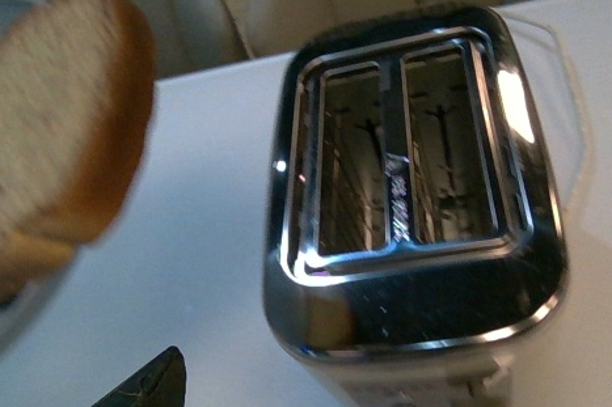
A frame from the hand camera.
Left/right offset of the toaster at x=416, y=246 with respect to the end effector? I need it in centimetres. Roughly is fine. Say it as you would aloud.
Two centimetres to the right
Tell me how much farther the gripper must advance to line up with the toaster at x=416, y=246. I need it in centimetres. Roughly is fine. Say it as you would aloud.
Fourteen centimetres
